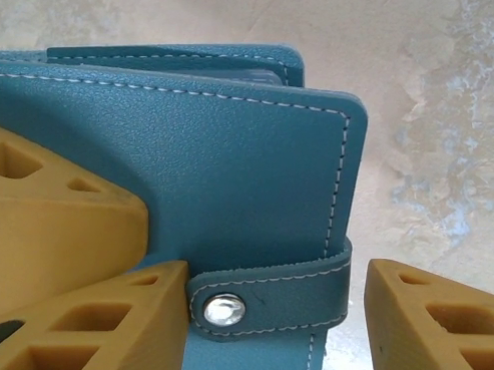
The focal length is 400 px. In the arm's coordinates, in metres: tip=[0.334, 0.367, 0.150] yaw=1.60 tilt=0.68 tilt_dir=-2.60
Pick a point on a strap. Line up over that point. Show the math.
Strap: pixel (280, 295)
Where the gripper would land: (280, 278)
Offset right in the picture ≈ 0.003 m
Offset up in the picture ≈ -0.002 m
Picture right, in the arm's axes = (cos(yaw), sin(yaw)) = (cos(1.60), sin(1.60)) = (-0.029, 1.000)
Picture up, in the arm's axes = (-sin(yaw), cos(yaw)) = (-1.000, -0.029)
Move = offset right × picture right + offset up × picture up = 0.003 × (-0.029, 1.000) + (-0.002) × (-1.000, -0.029) = (0.002, 0.003) m
New position = tip + move = (0.334, 0.367) + (0.002, 0.003) = (0.336, 0.370) m
Distance to move = √(0.002² + 0.003²) = 0.004 m
Already lined up (within 0.02 m)? 0.004 < 0.02, so yes
